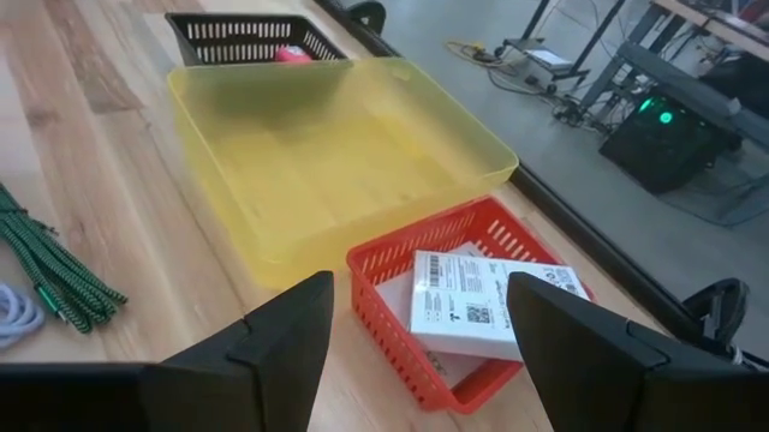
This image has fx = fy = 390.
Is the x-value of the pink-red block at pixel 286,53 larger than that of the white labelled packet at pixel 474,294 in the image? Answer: no
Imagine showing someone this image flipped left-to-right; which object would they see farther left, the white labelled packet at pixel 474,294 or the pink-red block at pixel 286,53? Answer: the white labelled packet
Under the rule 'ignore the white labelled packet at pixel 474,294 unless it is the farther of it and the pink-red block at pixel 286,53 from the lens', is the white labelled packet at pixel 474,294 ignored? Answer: yes
